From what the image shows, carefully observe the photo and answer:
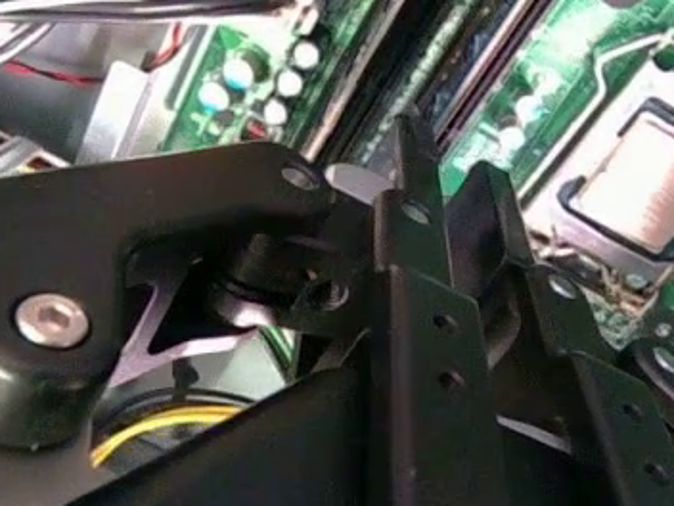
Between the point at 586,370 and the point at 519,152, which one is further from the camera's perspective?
the point at 519,152

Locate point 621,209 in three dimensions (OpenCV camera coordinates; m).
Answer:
(0.077, -0.012, 0.199)

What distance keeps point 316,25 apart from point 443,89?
0.035 meters

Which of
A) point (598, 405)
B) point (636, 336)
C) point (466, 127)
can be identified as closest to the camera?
point (598, 405)

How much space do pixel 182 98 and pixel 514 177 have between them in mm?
93

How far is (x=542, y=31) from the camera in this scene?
0.181m

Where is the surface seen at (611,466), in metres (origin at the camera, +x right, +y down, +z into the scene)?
(0.032, 0.025, 0.086)

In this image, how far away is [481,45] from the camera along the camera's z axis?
0.177m

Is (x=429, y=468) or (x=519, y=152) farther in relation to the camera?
(x=519, y=152)

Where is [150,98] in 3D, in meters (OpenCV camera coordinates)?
(-0.053, -0.044, 0.218)

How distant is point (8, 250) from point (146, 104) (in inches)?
5.80

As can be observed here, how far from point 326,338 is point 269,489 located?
0.043 metres

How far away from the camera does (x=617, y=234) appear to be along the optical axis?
205 mm

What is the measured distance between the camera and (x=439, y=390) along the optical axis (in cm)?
8.3

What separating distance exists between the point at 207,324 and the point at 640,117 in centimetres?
12.6

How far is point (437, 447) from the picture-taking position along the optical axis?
0.246 ft

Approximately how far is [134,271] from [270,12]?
0.279ft

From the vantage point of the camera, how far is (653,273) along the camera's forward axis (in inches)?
8.25

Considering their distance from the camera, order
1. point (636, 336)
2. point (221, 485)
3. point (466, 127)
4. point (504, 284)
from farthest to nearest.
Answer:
point (636, 336)
point (466, 127)
point (504, 284)
point (221, 485)

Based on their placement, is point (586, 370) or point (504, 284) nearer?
point (586, 370)

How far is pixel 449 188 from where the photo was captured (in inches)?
8.27

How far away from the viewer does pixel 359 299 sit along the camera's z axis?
110 mm

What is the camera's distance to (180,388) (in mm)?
282
